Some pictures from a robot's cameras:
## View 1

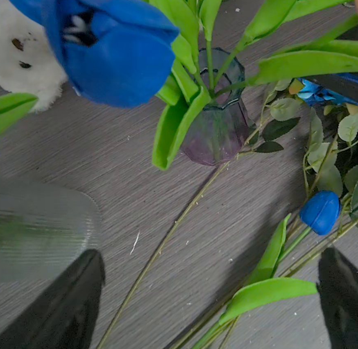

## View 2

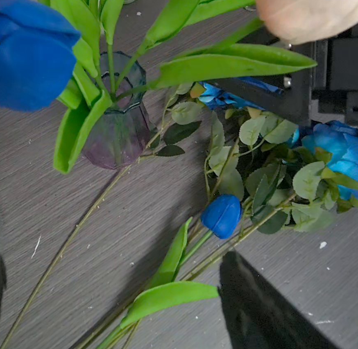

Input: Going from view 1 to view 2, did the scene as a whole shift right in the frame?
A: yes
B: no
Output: B
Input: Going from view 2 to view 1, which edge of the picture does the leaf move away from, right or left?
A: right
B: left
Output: B
